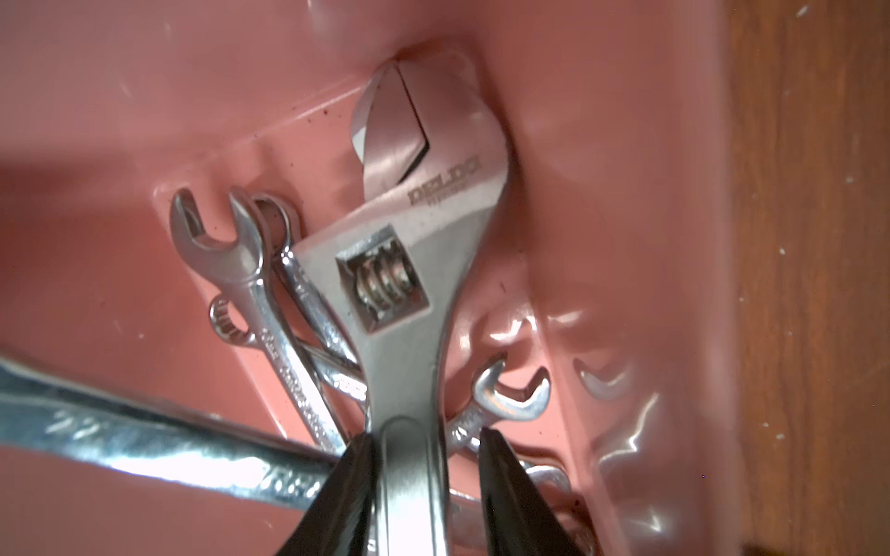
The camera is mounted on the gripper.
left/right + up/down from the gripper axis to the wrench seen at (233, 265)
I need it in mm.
74mm left, then 40mm up
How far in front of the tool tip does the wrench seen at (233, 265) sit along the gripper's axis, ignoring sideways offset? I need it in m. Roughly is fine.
Around 0.04m
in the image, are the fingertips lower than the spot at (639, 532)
No
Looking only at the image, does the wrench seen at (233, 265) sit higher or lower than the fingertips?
Higher
